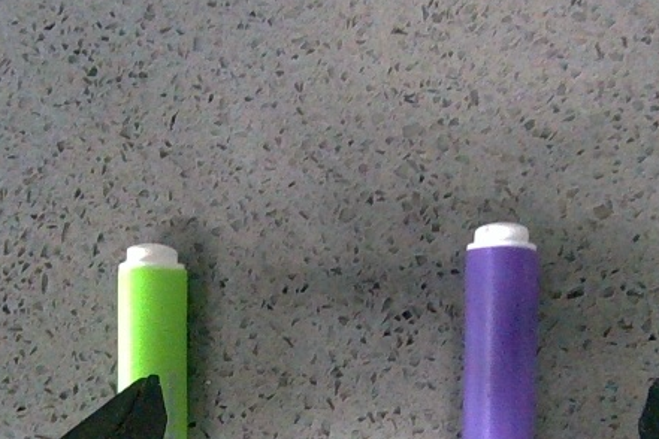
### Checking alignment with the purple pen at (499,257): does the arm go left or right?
right

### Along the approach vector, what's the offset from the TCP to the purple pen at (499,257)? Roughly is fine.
3cm

